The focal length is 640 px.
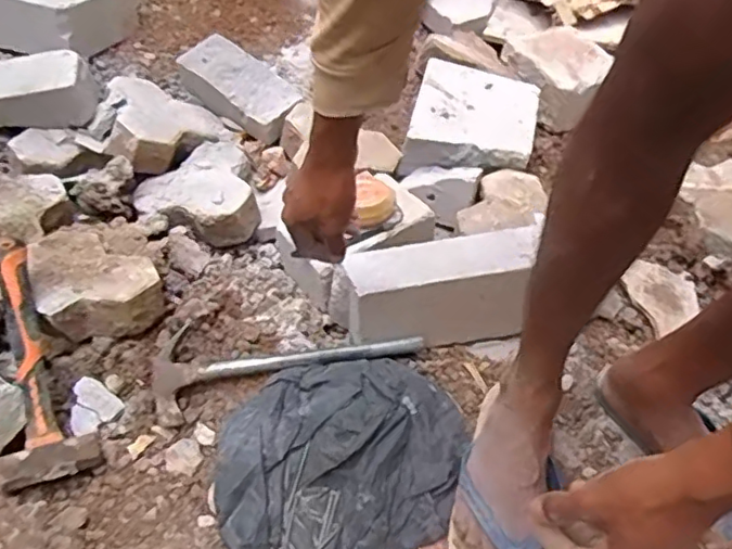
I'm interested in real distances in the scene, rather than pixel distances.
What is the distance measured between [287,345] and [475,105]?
534mm

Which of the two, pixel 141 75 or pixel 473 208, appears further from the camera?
pixel 141 75

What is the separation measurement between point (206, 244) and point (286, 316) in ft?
0.652

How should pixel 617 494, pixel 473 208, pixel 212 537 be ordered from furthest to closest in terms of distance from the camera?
1. pixel 473 208
2. pixel 212 537
3. pixel 617 494

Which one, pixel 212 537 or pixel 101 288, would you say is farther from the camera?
pixel 101 288

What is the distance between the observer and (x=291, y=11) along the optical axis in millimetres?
1261

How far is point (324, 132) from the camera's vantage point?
55.1 cm

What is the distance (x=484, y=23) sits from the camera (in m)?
1.386

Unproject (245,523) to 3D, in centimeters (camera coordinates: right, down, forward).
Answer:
(-12.7, 26.3, 67.4)

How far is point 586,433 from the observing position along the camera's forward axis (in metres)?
0.760

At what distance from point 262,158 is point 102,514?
594 millimetres

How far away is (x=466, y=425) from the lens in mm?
768

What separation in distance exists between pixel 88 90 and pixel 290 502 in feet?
2.340

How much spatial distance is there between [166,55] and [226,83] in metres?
0.217

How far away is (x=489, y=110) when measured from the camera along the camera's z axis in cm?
108.6

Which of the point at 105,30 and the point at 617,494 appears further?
the point at 105,30

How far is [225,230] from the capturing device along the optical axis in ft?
3.083

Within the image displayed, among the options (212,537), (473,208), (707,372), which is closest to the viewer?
(707,372)

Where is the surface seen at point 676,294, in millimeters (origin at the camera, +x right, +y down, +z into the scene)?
(446, 29, 948)

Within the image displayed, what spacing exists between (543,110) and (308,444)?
76.3 cm

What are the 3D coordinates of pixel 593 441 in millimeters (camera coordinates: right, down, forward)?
(261, 192, 753)

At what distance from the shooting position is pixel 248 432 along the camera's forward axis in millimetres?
734

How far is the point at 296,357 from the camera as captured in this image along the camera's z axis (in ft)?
2.612
